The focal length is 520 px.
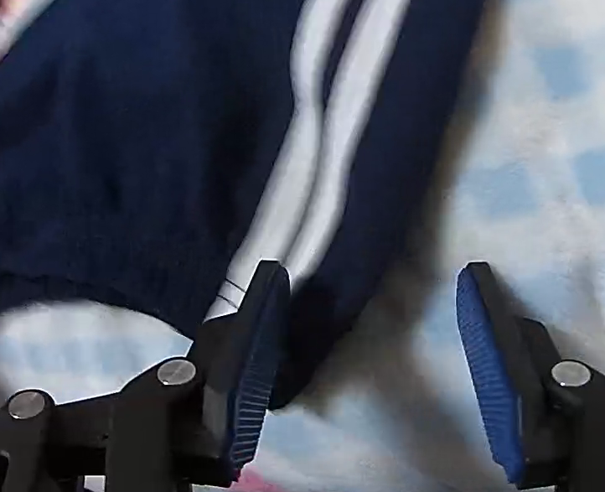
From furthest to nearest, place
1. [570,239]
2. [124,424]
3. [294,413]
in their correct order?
[294,413], [570,239], [124,424]

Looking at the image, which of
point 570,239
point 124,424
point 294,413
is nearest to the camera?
point 124,424

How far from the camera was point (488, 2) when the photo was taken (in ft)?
0.454

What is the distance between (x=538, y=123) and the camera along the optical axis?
13.1 cm

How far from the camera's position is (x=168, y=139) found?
0.186m

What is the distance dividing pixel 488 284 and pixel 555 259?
0.108 ft

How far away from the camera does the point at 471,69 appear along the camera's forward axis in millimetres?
141

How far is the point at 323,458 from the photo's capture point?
5.96 inches

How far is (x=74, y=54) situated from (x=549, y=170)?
218 mm

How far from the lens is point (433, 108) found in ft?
0.448

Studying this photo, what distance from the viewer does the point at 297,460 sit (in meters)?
0.156

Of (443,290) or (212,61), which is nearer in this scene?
(443,290)

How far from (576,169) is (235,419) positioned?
0.108m

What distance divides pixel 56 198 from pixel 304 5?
149 millimetres

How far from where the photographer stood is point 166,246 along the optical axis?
18.6cm

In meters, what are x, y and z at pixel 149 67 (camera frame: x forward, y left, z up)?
(0.193, 0.064, 0.069)

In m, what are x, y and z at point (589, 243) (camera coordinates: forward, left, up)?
(0.120, -0.075, -0.002)

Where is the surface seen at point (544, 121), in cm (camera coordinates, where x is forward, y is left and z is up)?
(13.0, -6.8, 3.3)

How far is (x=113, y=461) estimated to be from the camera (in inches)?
2.55

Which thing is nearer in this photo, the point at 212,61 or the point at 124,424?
the point at 124,424

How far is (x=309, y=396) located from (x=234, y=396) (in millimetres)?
78

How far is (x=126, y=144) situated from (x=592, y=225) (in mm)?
172
